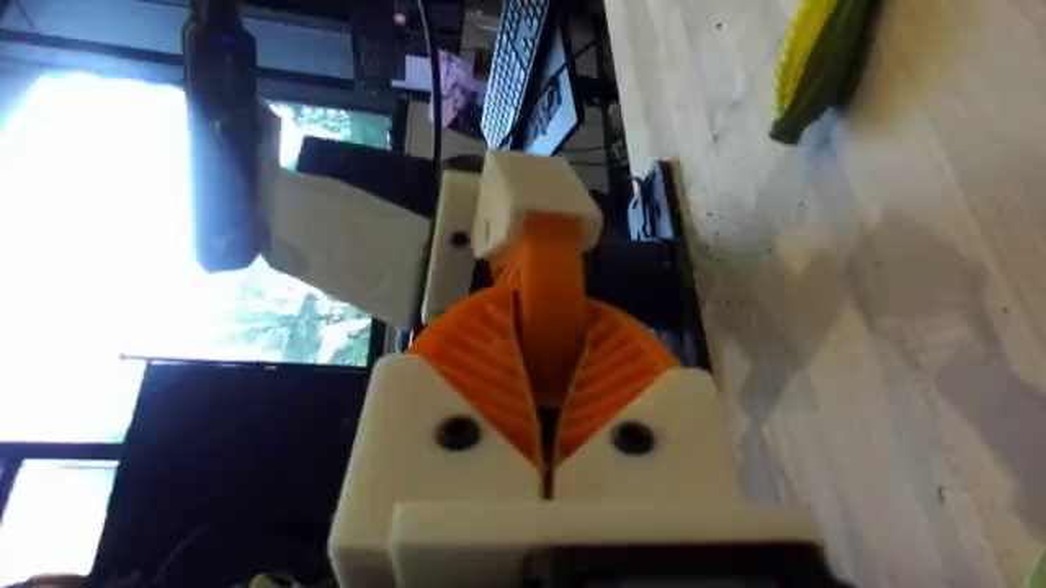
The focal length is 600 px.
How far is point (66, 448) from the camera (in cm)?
205.7
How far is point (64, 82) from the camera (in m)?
2.884
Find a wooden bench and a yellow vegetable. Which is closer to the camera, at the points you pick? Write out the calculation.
Wooden bench: at (916, 327), depth ≈ 24.2 cm
Yellow vegetable: at (824, 59), depth ≈ 28.3 cm
Compare the depths: 24.2 < 28.3
Answer: wooden bench
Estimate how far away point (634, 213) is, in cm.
52.4
